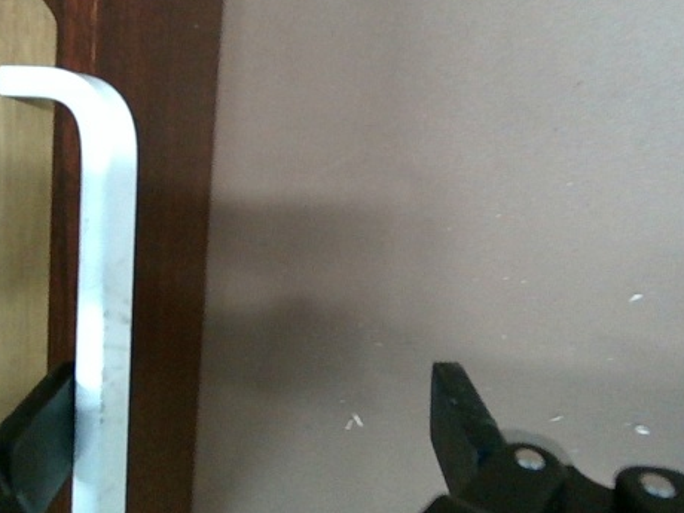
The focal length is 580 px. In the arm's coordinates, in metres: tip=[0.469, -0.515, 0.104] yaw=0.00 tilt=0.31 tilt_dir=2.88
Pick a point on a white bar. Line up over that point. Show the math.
White bar: at (107, 287)
Going straight down, the gripper lands at: (348, 302)
Gap right in the image ≈ -0.025 m
Gap up in the image ≈ 0.036 m
Image right, in the arm's axes = (cos(yaw), sin(yaw)) = (cos(0.00), sin(0.00)) = (1.000, 0.000)
Image up, in the arm's axes = (-sin(yaw), cos(yaw)) = (0.000, 1.000)
Move = gap right * image right + gap up * image up = -0.025 * (1.000, 0.000) + 0.036 * (0.000, 1.000) = (-0.025, 0.036) m
Target = tip + move = (0.469, -0.515) + (-0.025, 0.036) = (0.444, -0.479) m
Length of the move = sqrt((-0.025)^2 + 0.036^2) = 0.044 m
Lined up before moving (within 0.02 m)? 0.044 >= 0.02, so no
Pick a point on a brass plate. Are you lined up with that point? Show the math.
Brass plate: at (3, 243)
Going straight down, the gripper lands at: (348, 302)
Gap right in the image ≈ -0.064 m
Gap up in the image ≈ 0.045 m
Image right, in the arm's axes = (cos(yaw), sin(yaw)) = (cos(0.00), sin(0.00)) = (1.000, 0.000)
Image up, in the arm's axes = (-sin(yaw), cos(yaw)) = (0.000, 1.000)
Move = gap right * image right + gap up * image up = -0.064 * (1.000, 0.000) + 0.045 * (0.000, 1.000) = (-0.064, 0.045) m
Target = tip + move = (0.469, -0.515) + (-0.064, 0.045) = (0.405, -0.470) m
Length of the move = sqrt((-0.064)^2 + 0.045^2) = 0.078 m
Lined up (within 0.02 m)? 0.078 >= 0.02, so no
